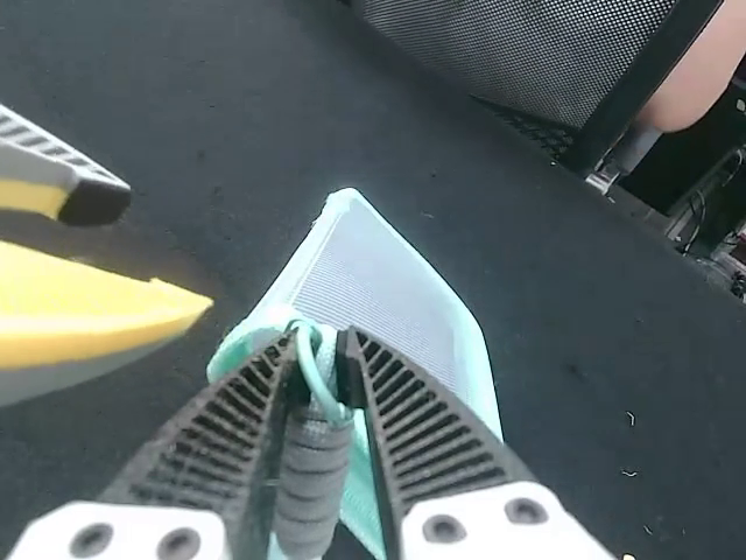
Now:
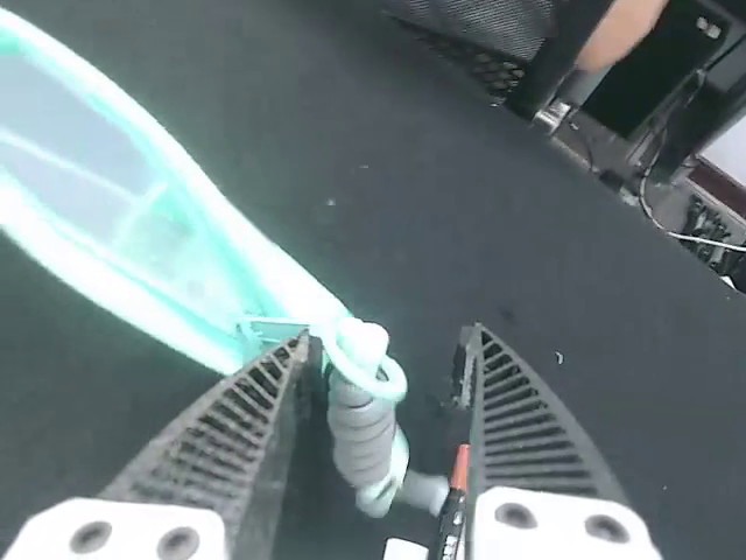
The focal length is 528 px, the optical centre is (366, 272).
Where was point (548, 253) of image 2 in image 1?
[613, 315]
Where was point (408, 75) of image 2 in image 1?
[470, 134]
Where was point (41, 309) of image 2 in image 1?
hidden
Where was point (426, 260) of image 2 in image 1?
[487, 311]
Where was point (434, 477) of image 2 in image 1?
hidden
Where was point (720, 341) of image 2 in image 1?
out of view
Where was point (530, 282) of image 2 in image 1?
[596, 343]
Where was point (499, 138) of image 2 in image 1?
[560, 199]
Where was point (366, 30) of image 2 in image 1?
[431, 92]
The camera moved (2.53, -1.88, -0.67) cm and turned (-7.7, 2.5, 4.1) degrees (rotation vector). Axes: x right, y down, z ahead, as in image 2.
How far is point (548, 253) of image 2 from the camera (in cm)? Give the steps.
Same point in image 1: (613, 315)
Lens distortion: small
Corrected for the turn = (613, 315) rotated by (7.7, -2.5, -4.1) degrees = (585, 227)
Disparity in x = 585 - 548 = 37 px
Pixels from centre = 585 - 366 = 219 px
Depth = (focal length * move right - pixels from centre * move ahead) / disparity = (528 * 2.53 - 219 * (-0.67)) / 37 = (1335.84 - (-146.73)) / 37 = 1482.57 / 37 = 40.1 cm
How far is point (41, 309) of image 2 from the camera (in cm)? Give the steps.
Same point in image 1: hidden, so can't triangulate
Depth by eye ≈ 29.3 cm
